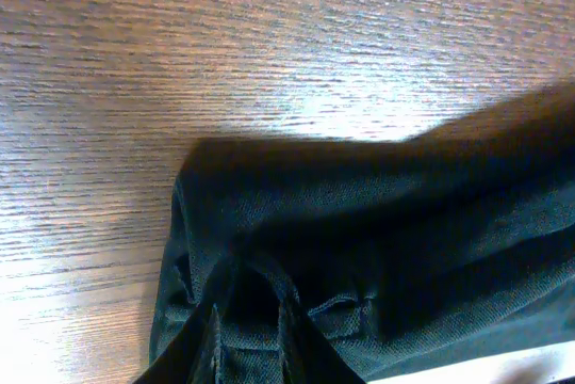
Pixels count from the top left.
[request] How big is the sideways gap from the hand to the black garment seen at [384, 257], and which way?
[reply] Roughly 5 cm right for the black garment seen at [384, 257].
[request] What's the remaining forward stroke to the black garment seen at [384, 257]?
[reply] About 4 cm.
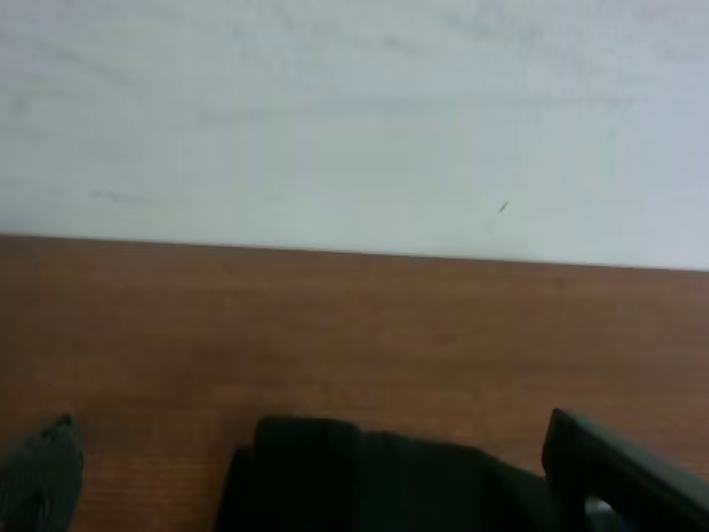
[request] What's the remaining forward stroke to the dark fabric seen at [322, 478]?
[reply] About 5 cm.
